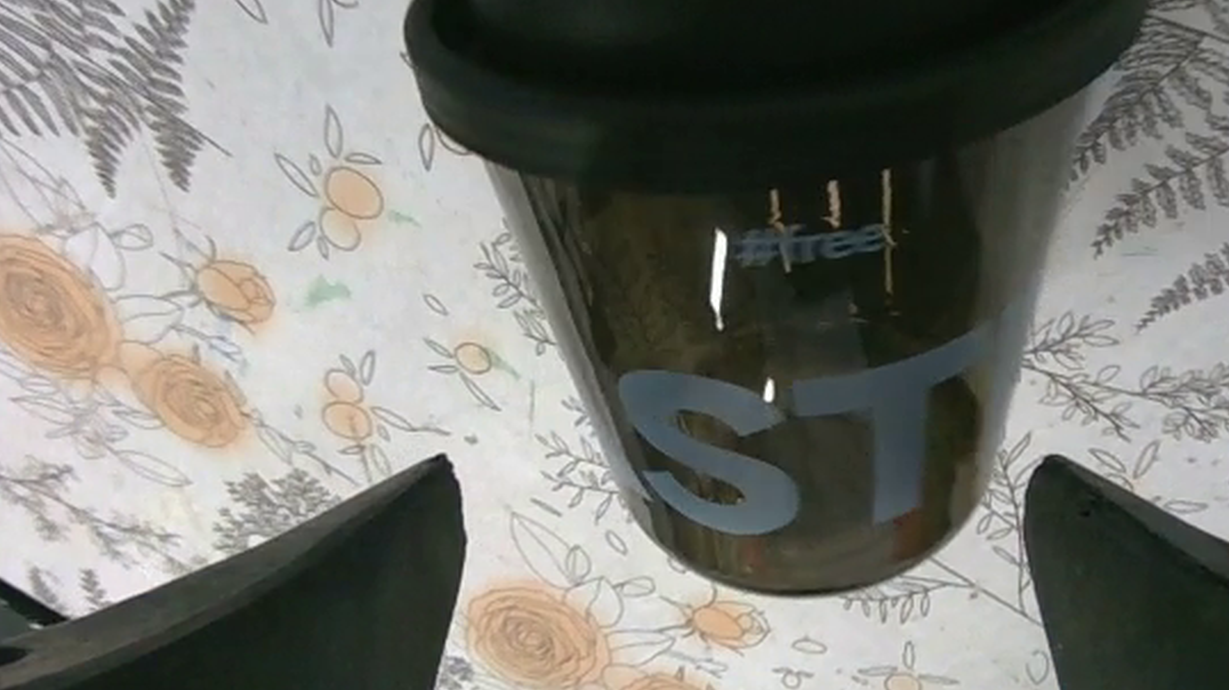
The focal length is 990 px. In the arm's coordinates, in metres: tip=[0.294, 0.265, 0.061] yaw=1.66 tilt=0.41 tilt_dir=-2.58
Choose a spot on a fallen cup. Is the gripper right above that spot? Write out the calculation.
Fallen cup: at (775, 250)
Where the gripper would land: (741, 475)
Error right in the picture ~ 0.009 m
Error up in the picture ~ 0.047 m
Picture right, in the arm's axes = (cos(yaw), sin(yaw)) = (cos(1.66), sin(1.66)) = (-0.089, 0.996)
Picture up, in the arm's axes = (-sin(yaw), cos(yaw)) = (-0.996, -0.089)
Move = error right * picture right + error up * picture up = 0.009 * (-0.089, 0.996) + 0.047 * (-0.996, -0.089) = (-0.048, 0.005) m
Goal = tip + move = (0.294, 0.265) + (-0.048, 0.005) = (0.246, 0.270) m
Length of the move = sqrt((-0.048)**2 + 0.005**2) = 0.048 m
Lined up (within 0.02 m)? 0.048 >= 0.02, so no
